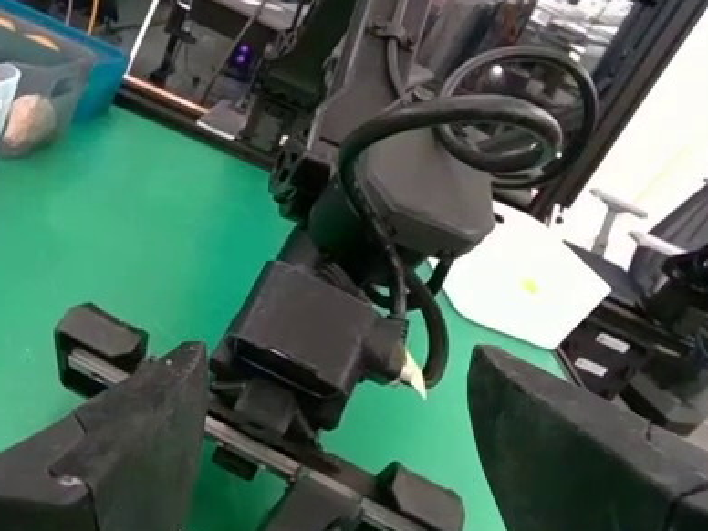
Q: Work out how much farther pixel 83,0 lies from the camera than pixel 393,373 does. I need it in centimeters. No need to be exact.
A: The gap is 222 cm.
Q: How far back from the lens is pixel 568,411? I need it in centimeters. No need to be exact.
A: Looks like 8 cm.
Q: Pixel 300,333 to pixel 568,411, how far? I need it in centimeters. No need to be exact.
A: 14 cm
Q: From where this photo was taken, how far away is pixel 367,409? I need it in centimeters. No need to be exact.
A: Maybe 40 cm.
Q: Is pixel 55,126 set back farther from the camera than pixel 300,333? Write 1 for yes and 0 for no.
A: 1
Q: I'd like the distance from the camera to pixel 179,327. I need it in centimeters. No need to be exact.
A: The depth is 38 cm.
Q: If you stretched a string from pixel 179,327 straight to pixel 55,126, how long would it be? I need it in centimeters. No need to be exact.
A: It comes to 27 cm.
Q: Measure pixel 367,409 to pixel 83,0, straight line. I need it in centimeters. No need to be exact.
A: Roughly 267 cm in a straight line.
